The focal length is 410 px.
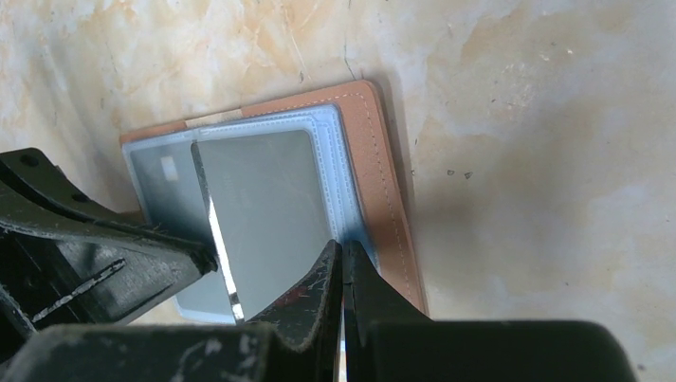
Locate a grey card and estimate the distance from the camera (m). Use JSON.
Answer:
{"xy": [263, 207], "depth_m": 0.170}

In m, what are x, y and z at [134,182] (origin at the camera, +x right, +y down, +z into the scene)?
(-0.108, -0.005, 0.222)

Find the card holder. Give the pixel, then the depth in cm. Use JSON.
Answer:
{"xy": [386, 197], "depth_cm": 13.6}

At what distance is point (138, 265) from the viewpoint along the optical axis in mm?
183

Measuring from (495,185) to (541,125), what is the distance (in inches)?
0.85

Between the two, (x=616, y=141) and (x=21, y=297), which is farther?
(x=21, y=297)

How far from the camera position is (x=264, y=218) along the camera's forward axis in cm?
17.2

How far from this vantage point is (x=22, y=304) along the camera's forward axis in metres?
0.182

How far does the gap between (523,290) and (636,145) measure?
53 mm

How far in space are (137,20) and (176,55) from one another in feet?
0.098

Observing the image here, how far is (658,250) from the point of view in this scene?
10.0cm

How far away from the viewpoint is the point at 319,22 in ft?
0.454

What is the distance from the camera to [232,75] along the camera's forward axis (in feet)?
0.552

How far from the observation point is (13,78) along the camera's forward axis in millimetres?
287

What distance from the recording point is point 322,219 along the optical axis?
15.3 centimetres

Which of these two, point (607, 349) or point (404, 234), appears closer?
point (607, 349)

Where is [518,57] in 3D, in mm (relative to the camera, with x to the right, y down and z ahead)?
(48, -36, 107)

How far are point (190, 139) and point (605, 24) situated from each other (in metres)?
0.161
